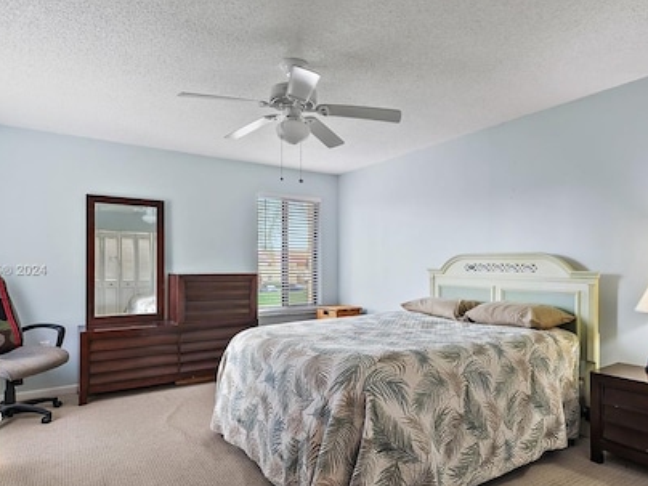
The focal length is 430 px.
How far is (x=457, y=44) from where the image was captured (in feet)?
8.43

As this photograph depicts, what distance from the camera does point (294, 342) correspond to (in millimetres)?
2623

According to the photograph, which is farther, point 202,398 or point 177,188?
point 177,188

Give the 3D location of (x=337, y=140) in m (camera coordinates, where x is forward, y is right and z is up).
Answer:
(3.14, 0.11, 0.72)

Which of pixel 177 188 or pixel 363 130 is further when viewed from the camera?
pixel 177 188

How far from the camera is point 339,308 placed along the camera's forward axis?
5.49 meters

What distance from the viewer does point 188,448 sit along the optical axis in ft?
9.86

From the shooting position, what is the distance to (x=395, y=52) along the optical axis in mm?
2689

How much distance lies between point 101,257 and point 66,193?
700 millimetres

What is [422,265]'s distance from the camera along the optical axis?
15.8 feet

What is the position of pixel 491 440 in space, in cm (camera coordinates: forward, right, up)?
(235, 96, -113)

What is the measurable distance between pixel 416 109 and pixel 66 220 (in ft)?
11.6

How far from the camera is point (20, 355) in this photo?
373cm

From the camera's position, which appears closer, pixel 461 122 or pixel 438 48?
pixel 438 48

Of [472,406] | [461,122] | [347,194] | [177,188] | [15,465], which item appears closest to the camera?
[472,406]

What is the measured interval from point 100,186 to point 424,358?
3925 mm

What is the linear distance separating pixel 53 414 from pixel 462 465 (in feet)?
11.3

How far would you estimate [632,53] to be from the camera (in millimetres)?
2622

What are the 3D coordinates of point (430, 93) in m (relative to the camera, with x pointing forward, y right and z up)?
(3.33, 0.82, 1.12)

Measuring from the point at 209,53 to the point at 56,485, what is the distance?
268 centimetres

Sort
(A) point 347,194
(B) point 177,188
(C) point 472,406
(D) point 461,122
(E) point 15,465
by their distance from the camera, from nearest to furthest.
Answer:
(C) point 472,406, (E) point 15,465, (D) point 461,122, (B) point 177,188, (A) point 347,194

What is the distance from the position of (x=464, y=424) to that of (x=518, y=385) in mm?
549

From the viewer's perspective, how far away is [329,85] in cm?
318
